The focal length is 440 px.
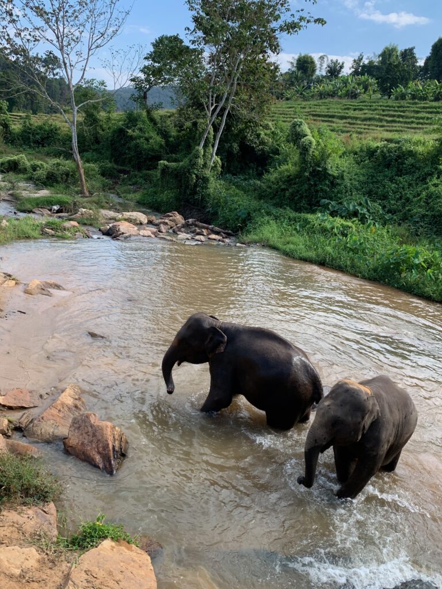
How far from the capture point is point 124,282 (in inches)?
472

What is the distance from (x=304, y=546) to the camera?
3803mm

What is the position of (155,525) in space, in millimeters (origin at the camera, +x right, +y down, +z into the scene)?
(-579, 2031, 3875)

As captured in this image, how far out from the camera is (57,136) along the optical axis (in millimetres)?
41656

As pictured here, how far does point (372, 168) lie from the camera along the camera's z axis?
25.0m

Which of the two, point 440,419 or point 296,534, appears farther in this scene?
point 440,419

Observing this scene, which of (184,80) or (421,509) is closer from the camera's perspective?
(421,509)

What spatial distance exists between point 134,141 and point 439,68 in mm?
46789

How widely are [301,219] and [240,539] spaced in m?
19.2

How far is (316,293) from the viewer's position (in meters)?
12.6

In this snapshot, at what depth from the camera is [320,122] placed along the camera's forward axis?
4000 centimetres

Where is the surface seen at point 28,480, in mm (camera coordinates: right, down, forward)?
(-1650, 1591, 3779)

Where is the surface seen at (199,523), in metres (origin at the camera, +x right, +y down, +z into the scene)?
(-0.19, 2.06, 3.97)

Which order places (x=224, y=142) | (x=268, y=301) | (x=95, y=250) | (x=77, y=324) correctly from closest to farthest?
1. (x=77, y=324)
2. (x=268, y=301)
3. (x=95, y=250)
4. (x=224, y=142)

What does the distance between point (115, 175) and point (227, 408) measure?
32.4 meters

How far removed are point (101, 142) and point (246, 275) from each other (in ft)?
102

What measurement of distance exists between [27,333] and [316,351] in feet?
17.2

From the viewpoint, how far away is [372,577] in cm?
352

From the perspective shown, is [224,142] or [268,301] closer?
[268,301]

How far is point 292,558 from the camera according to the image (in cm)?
366

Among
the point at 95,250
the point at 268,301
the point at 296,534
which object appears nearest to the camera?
the point at 296,534

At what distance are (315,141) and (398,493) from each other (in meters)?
23.1

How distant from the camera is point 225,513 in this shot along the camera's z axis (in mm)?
4117
